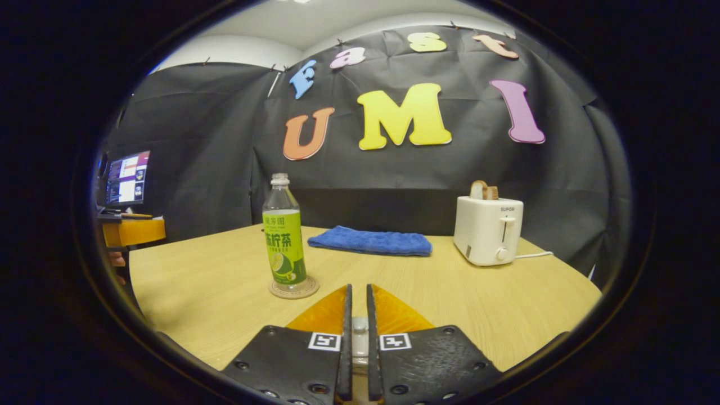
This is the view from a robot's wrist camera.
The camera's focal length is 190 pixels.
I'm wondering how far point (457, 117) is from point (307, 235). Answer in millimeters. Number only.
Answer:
725
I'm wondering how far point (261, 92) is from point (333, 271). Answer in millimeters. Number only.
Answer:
1417
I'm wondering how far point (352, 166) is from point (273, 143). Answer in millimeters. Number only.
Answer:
562
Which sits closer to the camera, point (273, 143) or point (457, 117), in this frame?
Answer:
point (457, 117)
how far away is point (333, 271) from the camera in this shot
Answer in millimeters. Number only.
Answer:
348
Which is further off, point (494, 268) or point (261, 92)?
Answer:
point (261, 92)
